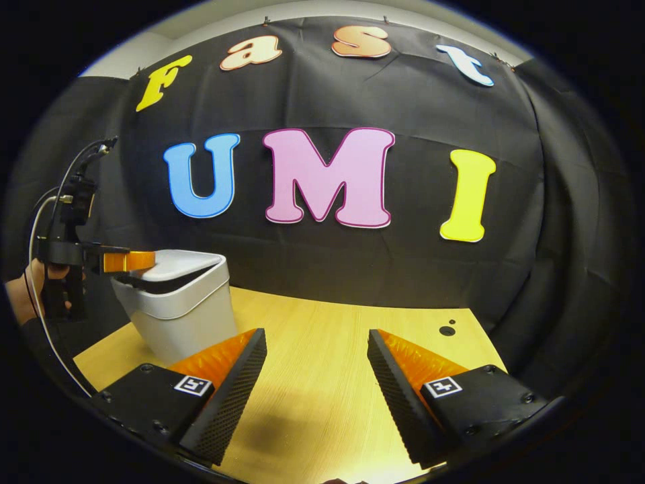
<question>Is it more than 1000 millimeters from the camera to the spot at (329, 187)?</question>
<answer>no</answer>
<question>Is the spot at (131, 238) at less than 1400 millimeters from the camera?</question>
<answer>yes</answer>
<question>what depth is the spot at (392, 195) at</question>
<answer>The camera is 565 millimeters from the spot at (392, 195).</answer>
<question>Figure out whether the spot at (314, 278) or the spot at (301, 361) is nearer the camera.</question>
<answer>Closer: the spot at (301, 361)</answer>
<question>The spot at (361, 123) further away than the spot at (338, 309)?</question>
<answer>no</answer>
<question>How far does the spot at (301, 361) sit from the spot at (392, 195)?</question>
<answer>They're about 555 millimeters apart.</answer>
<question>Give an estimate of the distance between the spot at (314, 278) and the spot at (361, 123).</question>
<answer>I'd say 574 millimeters.</answer>
